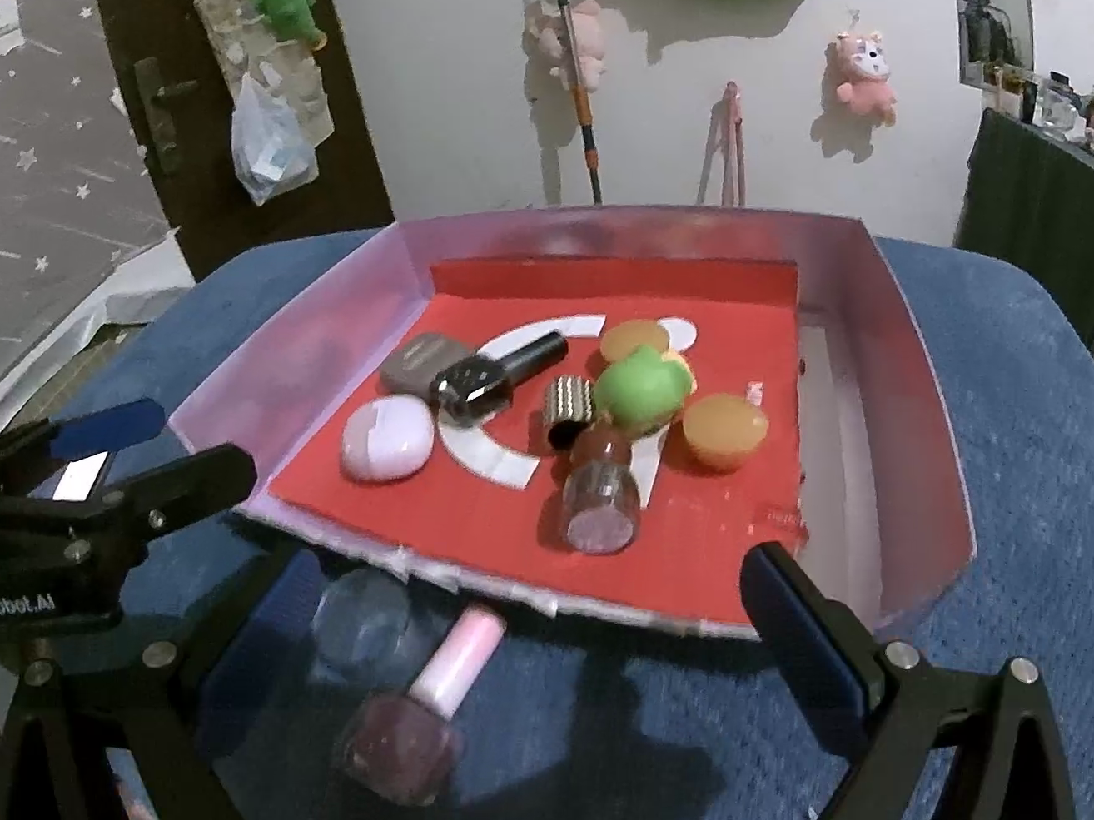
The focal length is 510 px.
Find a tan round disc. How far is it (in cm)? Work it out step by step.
Position in the image: (612, 343)
Edges: (599, 345), (666, 332)
Span in pixels = √((666 − 599)² + (345 − 332)²) = 68 px
Real span ≈ 3.7 cm
Distance = focal length × real span ÷ span in pixels = 510 × 3.7 ÷ 68 = 27.8 cm
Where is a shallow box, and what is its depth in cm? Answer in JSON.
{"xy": [885, 512], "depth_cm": 16.9}
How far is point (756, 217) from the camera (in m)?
0.260
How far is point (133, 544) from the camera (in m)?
0.092
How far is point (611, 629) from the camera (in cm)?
16.8
